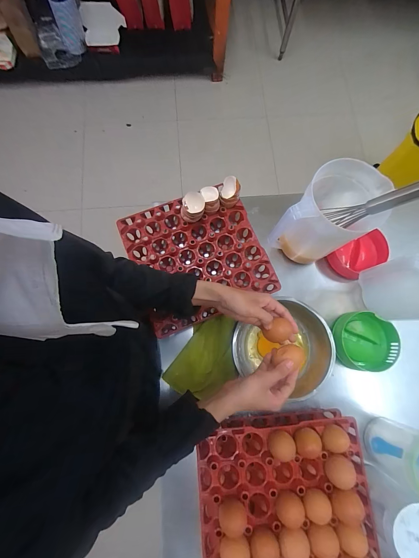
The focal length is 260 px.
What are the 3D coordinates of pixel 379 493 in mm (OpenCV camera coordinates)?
(303, 383, 464)

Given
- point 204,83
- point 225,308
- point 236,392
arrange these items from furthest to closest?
point 204,83 → point 225,308 → point 236,392

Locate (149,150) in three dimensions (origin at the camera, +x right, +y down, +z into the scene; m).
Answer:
(-0.405, -0.876, 1.766)

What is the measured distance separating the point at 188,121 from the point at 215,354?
164.6 cm

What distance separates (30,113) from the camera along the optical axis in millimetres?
1511

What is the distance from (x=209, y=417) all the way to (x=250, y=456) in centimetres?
13.1

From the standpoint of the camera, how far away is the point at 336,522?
0.422 m

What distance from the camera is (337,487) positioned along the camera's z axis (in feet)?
1.405

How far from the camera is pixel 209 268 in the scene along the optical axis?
612 mm

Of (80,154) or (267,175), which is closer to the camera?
(80,154)

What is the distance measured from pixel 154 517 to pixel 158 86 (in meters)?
2.484

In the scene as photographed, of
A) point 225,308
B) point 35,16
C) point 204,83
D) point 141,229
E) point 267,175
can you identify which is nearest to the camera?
point 225,308

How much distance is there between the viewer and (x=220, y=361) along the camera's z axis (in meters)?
0.549

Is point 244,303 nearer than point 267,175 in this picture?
Yes

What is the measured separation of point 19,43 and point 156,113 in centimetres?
72.1

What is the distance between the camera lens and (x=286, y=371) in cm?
41.2

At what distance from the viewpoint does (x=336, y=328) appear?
23.31 inches

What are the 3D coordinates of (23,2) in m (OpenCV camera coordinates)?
(-0.870, -1.292, 1.216)

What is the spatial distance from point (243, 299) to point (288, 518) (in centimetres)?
35.7

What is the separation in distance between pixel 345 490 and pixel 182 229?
0.567m

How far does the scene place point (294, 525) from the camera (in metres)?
0.410

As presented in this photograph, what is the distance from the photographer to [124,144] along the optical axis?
1.670 m

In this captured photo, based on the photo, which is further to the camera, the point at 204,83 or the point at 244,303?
the point at 204,83
